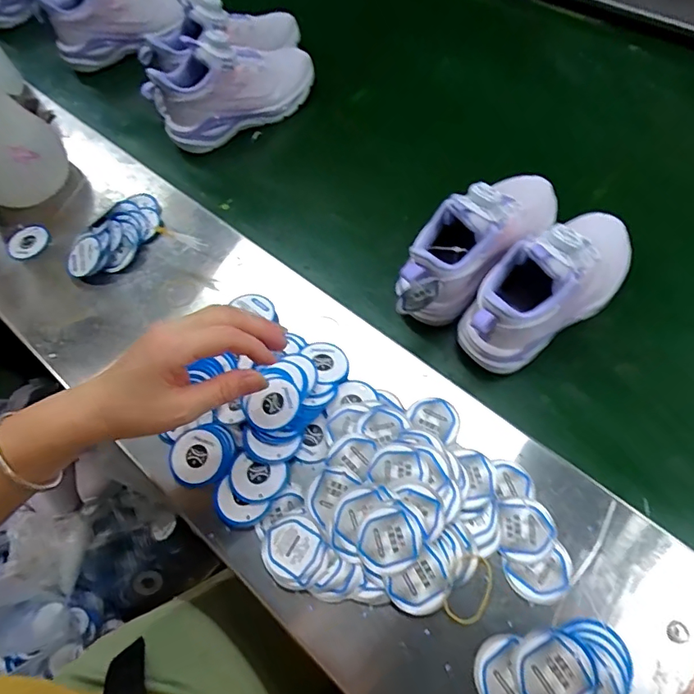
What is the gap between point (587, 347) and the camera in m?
0.47

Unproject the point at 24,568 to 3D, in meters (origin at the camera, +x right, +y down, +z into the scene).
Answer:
(-0.440, 0.301, 0.673)

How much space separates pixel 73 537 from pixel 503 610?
664 millimetres

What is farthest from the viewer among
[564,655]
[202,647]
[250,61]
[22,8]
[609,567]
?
[22,8]

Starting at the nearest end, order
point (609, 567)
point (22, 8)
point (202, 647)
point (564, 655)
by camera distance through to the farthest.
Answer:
1. point (564, 655)
2. point (609, 567)
3. point (202, 647)
4. point (22, 8)

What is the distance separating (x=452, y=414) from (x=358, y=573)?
0.490ft

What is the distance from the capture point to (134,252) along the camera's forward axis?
0.52m

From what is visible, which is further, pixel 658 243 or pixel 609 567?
pixel 658 243

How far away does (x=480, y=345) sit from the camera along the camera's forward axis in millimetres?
443

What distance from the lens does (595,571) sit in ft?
1.19

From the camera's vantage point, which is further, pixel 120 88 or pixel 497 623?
pixel 120 88

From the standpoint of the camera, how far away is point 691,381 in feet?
1.49

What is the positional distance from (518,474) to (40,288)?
514 millimetres

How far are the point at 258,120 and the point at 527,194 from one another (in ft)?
1.15

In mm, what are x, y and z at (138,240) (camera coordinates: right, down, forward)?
(-221, -113, 524)

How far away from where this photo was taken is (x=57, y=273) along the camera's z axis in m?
0.54

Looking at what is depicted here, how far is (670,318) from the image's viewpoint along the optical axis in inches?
19.35

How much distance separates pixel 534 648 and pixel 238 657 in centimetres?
27.6

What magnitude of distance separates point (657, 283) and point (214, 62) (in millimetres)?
544

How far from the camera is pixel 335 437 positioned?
42.2 cm

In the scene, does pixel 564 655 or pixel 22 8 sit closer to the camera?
pixel 564 655

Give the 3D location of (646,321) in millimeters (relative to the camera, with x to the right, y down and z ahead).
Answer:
(294, -25, 486)

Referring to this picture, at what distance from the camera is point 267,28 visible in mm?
645
